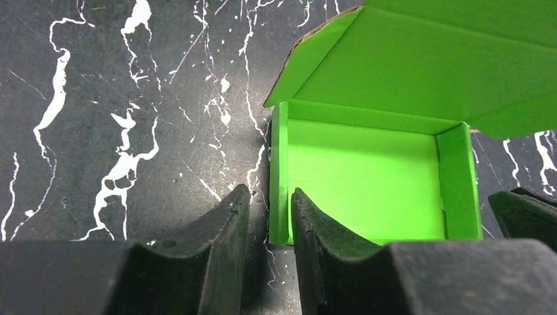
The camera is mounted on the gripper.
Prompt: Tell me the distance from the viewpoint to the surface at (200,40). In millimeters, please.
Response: 182 millimetres

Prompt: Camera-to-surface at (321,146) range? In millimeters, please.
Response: 183 millimetres

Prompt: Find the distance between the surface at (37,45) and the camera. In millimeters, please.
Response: 158 millimetres

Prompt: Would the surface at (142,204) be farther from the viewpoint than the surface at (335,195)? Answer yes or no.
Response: no

